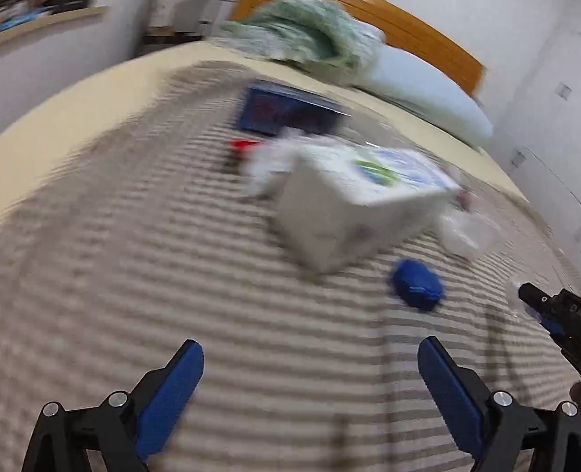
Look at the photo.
What's the camera's distance to the dark blue box near (286, 111)?
around 308 mm
The spot at (446, 236) to the blue scrap near (418, 285), how far?
around 119 mm
Depth-wise, the carton near (358, 202) or the spot at (243, 423): which comes first?
the spot at (243, 423)
I want to know how far the spot at (223, 58) is from the camera.
around 708 mm
Can you tell how far the blue scrap near (418, 285) is from the camera?
around 196 mm
